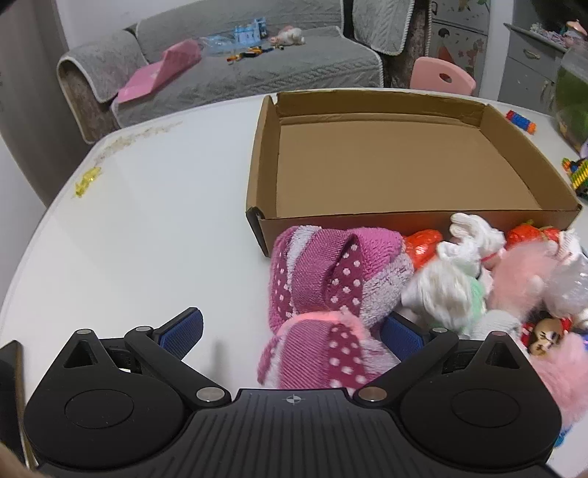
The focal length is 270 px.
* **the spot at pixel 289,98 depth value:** 0.324 m
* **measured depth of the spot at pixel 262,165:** 0.228 m
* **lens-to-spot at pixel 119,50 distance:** 0.885 m
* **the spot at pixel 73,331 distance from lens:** 0.189 m
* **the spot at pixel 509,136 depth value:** 0.268 m
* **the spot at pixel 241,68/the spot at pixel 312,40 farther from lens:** the spot at pixel 312,40
